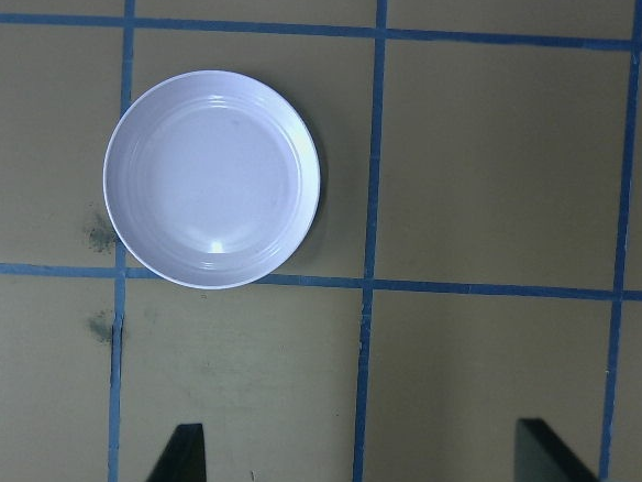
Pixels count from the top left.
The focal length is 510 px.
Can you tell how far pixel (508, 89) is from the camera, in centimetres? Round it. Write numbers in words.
Forty-eight centimetres
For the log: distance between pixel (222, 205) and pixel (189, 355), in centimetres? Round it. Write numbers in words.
Fifteen centimetres
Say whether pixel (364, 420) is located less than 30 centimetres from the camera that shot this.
No
